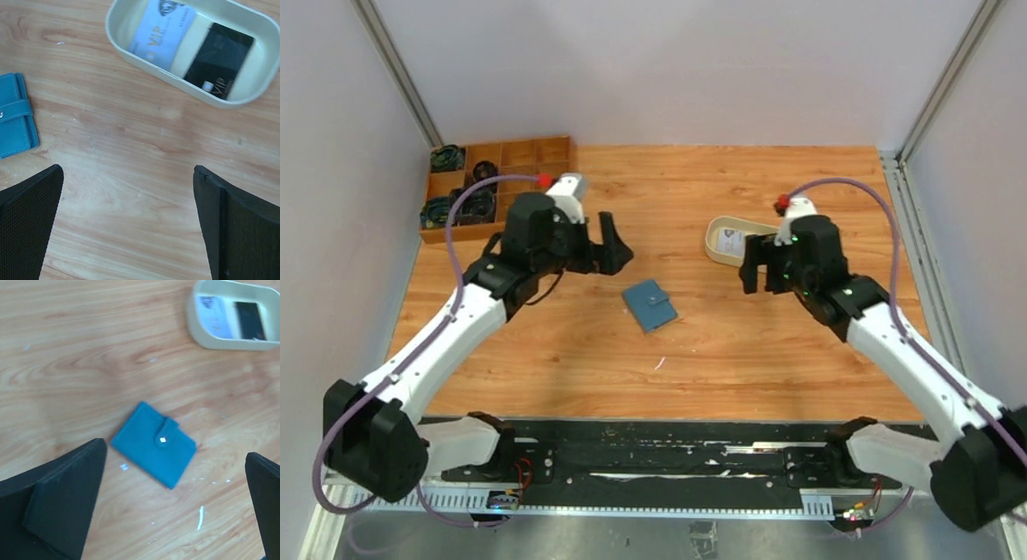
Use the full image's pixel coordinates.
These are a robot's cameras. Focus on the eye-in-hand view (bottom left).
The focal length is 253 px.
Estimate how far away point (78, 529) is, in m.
0.131
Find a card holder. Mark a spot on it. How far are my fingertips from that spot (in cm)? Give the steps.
Where the fingertips would meet: at (171, 453), depth: about 14.9 cm
Card holder: at (155, 443), depth: about 33.7 cm
Forward = object depth - fingertip depth = 33.7 - 14.9 = 18.8 cm
Right of the fingertips: about -2.4 cm
Down from the fingertips: about 1.0 cm
Total distance = sqrt(forward^2 + right^2 + down^2) = sqrt(18.8^2 + (-2.4)^2 + 1.0^2) = 19.0 cm
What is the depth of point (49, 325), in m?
0.323
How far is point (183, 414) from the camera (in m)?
0.381
